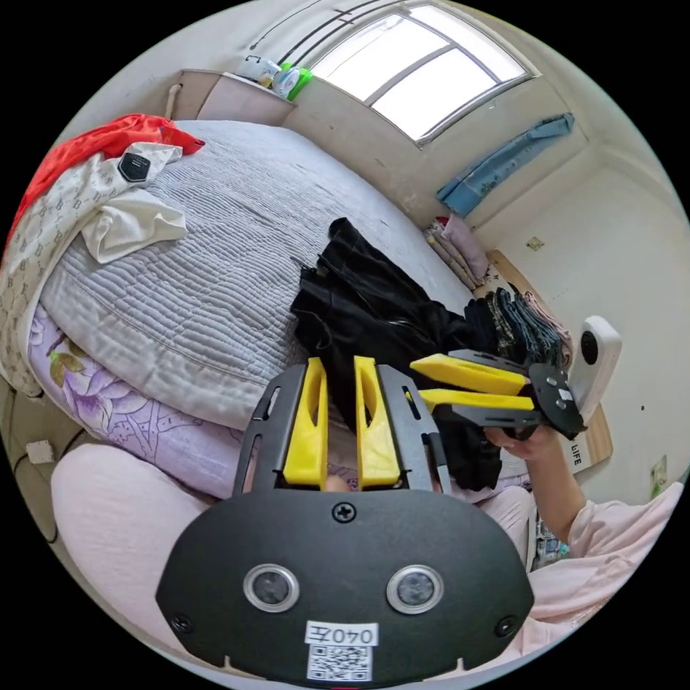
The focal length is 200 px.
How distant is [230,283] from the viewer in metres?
0.236

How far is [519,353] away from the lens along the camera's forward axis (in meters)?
0.773

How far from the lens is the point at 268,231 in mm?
330

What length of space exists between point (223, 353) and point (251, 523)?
0.194 meters

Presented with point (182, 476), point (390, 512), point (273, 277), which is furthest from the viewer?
point (273, 277)

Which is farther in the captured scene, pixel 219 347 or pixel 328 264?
pixel 328 264

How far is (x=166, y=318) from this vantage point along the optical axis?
170 millimetres

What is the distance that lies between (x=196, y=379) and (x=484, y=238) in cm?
267.6

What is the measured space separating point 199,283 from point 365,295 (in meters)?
0.273

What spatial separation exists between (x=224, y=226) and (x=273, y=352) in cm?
23.0

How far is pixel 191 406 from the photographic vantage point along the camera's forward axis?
0.161 m

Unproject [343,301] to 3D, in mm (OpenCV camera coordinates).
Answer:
(-2, -70, 327)

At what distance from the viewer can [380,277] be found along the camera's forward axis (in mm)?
457

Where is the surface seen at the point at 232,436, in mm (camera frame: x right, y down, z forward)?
(-114, 92, 177)

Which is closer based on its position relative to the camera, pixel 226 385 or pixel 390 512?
pixel 390 512

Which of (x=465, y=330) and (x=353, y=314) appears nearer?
(x=353, y=314)

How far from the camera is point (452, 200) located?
5.104 feet

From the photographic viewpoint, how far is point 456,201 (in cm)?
154.5

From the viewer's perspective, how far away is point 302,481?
0.059 metres

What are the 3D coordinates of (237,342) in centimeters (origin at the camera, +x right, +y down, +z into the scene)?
(-12.1, -0.4, 21.2)

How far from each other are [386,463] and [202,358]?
20.4 centimetres

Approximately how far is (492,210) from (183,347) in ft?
8.721

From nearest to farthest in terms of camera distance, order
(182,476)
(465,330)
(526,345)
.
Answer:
(182,476)
(465,330)
(526,345)
